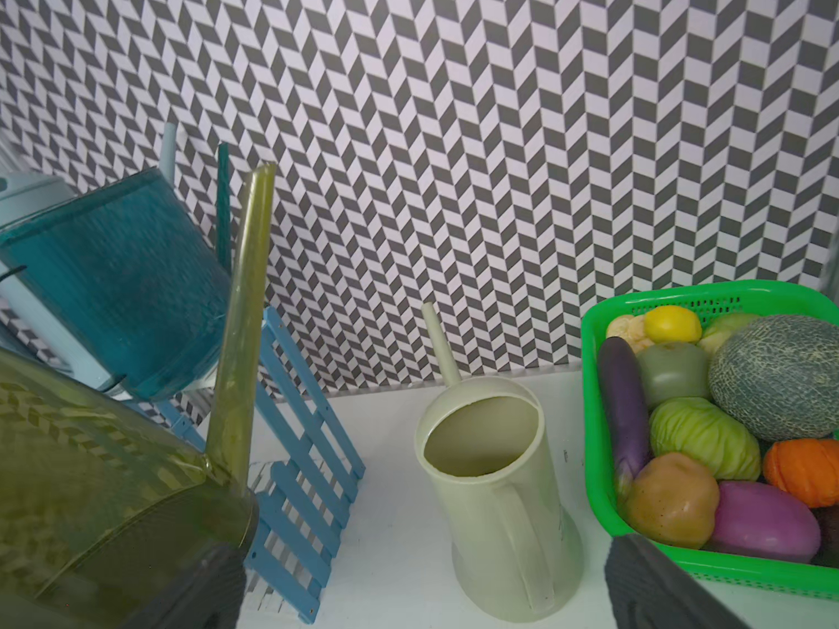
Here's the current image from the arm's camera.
How far forward must the end effector still travel before its fingertips come level with the dark teal container @ (114, 292)? Roughly is fine. -> 11 inches
Is the cream container @ (494, 475) located at the right of the gripper, in this picture? -> Yes
Advance the TCP 9 inches along its approach direction: would it remain short of the cream container @ (494, 475)? -> No
how far sideways is the dark teal container @ (114, 292) from the tool tip
Roughly is fine. -> Left: 11 inches
